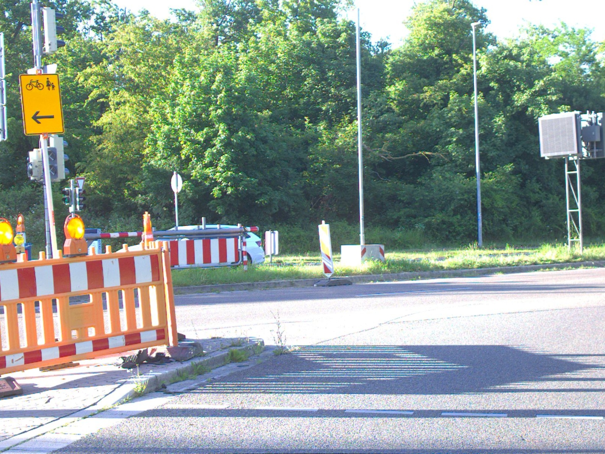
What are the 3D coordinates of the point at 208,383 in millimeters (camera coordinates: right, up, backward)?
(-825, -1361, -11322)

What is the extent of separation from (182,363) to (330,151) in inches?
2069

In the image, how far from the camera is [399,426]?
361 inches

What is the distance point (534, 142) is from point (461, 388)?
179 feet

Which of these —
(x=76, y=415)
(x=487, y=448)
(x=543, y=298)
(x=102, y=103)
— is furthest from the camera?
(x=102, y=103)

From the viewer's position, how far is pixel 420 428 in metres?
9.33

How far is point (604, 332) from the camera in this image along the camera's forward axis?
1592 centimetres

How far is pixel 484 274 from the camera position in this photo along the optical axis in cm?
2994

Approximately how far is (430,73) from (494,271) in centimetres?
3888

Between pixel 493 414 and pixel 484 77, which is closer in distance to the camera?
pixel 493 414

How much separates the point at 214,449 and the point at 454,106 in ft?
199

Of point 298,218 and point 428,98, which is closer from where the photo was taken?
point 298,218

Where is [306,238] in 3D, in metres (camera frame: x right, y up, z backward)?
(0.15, -0.51, -56.20)

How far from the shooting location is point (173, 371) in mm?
11282

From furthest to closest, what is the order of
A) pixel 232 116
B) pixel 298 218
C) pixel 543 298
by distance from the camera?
pixel 298 218
pixel 232 116
pixel 543 298

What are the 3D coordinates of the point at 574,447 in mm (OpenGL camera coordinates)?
(1763, -1419, -8396)

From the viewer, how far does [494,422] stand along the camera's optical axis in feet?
30.7

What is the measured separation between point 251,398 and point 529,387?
8.08 feet

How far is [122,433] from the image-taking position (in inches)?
348

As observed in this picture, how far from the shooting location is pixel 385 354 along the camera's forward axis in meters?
13.5

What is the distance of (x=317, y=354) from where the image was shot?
13514mm

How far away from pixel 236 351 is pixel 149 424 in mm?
3720

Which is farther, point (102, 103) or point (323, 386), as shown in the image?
point (102, 103)
